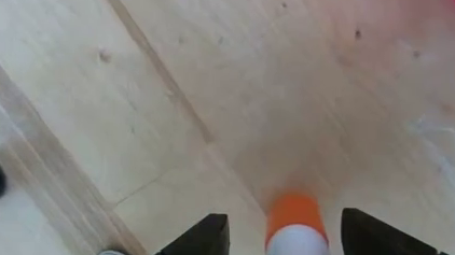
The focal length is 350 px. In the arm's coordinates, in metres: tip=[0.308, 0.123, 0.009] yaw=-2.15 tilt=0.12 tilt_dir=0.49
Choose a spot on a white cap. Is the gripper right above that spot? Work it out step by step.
White cap: at (295, 249)
Where the gripper would land: (286, 221)
Offset right in the picture ≈ 0.003 m
Offset up in the picture ≈ 0.002 m
Picture right, in the arm's axes = (cos(yaw), sin(yaw)) = (cos(-2.15), sin(-2.15)) = (-0.547, -0.837)
Picture up, in the arm's axes = (-sin(yaw), cos(yaw)) = (0.837, -0.547)
Move = offset right · picture right + offset up · picture up = 0.003 · (-0.547, -0.837) + 0.002 · (0.837, -0.547) = (0.000, -0.004) m
Target = tip + move = (0.308, 0.123) + (0.000, -0.004) = (0.308, 0.119) m
Distance to move = √(0.000² + (-0.004)²) = 0.004 m
Lined up (within 0.02 m)? 0.004 < 0.02, so yes
